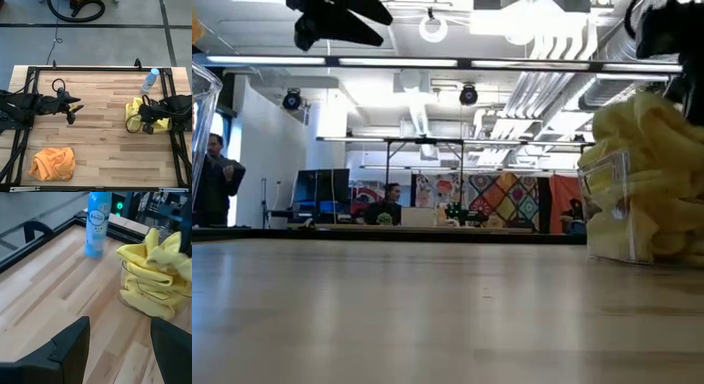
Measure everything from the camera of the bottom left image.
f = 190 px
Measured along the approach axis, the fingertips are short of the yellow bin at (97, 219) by 42.4cm.
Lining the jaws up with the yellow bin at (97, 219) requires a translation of 3.2cm left and 7.1cm up.
